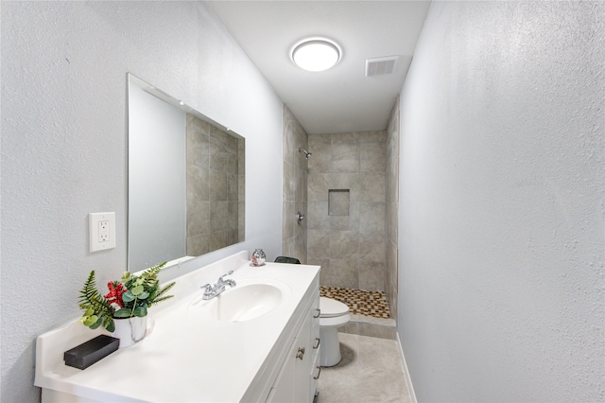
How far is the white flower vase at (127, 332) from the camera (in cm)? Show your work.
Opposite edges: (112, 332), (147, 332)
Real span ≈ 10.2 cm
Apparent span = 147 - 112 = 35 px
Focal length ≈ 250 px
Distance = focal length · real span / apparent span = 250 · 10.2 / 35 = 72.9 cm
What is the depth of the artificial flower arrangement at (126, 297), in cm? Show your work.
Opposite edges: (78, 306), (172, 296)
Real span ≈ 27.8 cm
Apparent span = √((172 - 78)² + (306 - 296)²) = 95 px
Distance = focal length · real span / apparent span = 250 · 27.8 / 95 = 73.2 cm
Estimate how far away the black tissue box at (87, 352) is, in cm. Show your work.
Opposite edges: (65, 365), (118, 338)
Real span ≈ 15.8 cm
Apparent span = √((118 - 65)² + (365 - 338)²) = 59 px
Distance = focal length · real span / apparent span = 250 · 15.8 / 59 = 66.9 cm
